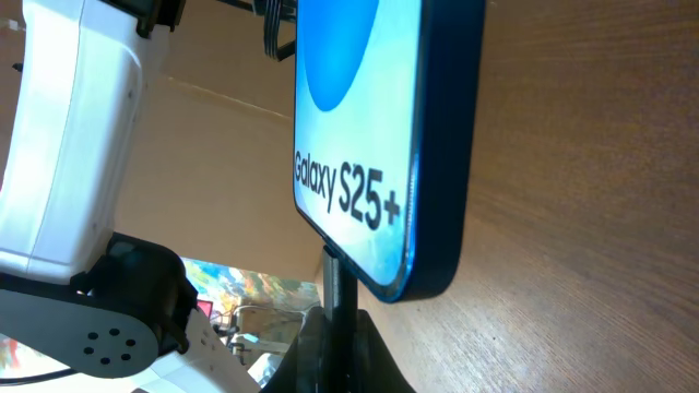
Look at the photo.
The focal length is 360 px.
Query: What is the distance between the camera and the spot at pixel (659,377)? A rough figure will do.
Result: 21 centimetres.
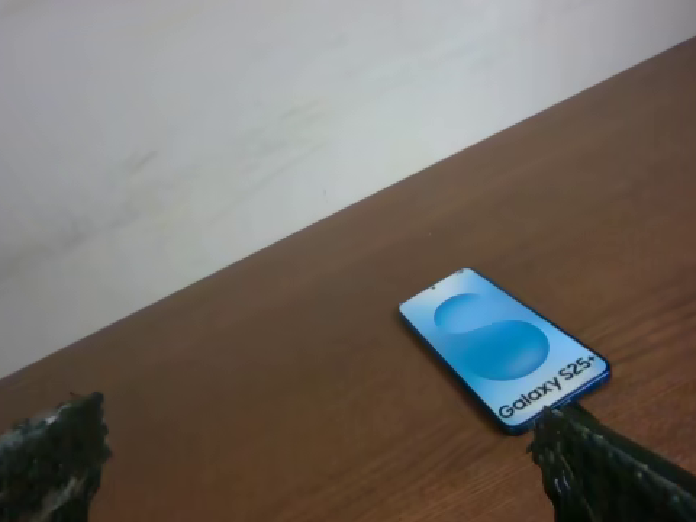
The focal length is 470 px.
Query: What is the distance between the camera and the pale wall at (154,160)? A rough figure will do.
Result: 56 centimetres.
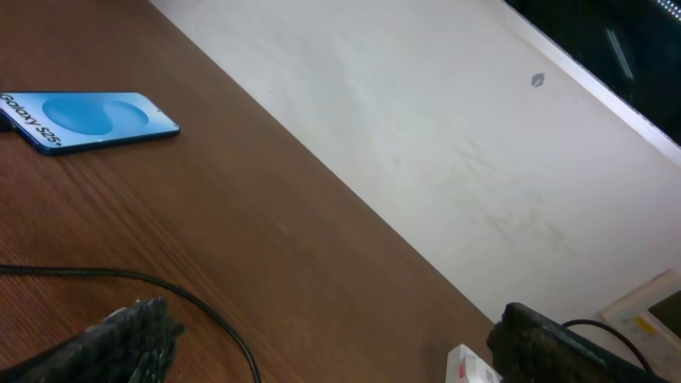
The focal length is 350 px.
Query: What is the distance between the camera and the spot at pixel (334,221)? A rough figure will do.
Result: 52 centimetres.
